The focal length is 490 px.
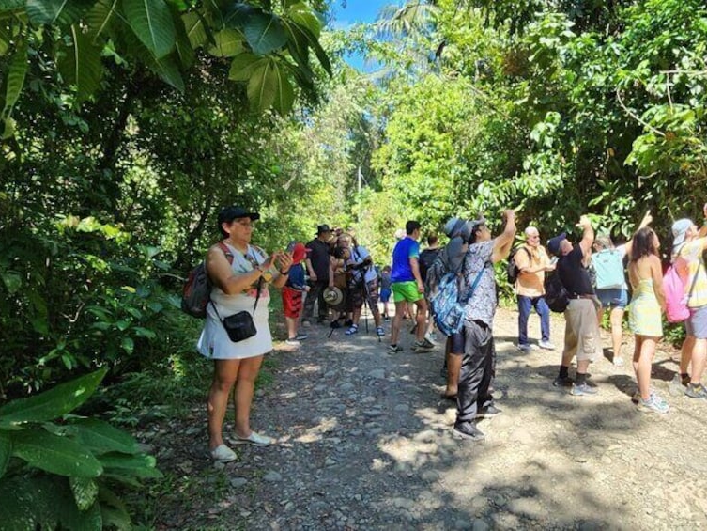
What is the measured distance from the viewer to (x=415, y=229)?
6705 mm

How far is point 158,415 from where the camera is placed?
4.25 meters

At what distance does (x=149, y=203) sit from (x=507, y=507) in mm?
4962

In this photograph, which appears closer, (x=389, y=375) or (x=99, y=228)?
(x=99, y=228)

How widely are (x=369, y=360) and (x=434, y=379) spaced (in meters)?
1.07

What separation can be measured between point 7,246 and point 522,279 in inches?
236

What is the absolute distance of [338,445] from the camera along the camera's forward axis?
3.97 m

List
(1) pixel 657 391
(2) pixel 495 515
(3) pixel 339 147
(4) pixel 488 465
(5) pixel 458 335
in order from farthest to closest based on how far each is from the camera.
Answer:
(3) pixel 339 147 > (1) pixel 657 391 > (5) pixel 458 335 > (4) pixel 488 465 > (2) pixel 495 515

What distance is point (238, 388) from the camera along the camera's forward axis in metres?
3.69

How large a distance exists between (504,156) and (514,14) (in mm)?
3105

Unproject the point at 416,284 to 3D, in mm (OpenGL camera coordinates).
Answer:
(860, -257, -6729)

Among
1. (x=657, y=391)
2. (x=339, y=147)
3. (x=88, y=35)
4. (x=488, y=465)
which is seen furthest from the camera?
(x=339, y=147)

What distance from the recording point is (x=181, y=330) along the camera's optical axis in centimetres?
553

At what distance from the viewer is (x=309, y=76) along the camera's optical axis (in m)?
1.60

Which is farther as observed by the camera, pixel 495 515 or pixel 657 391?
pixel 657 391

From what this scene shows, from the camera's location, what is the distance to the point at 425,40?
1284 cm

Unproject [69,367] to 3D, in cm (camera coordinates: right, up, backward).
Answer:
(-189, -67, -325)

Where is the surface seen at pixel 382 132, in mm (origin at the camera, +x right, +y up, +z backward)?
(1764, 8028, -29819)

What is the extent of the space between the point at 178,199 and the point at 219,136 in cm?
105

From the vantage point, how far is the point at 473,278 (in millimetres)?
4203

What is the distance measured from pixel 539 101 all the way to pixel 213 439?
7668mm

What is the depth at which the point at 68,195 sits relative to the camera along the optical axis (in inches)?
177

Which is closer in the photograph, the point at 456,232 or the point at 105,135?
the point at 456,232
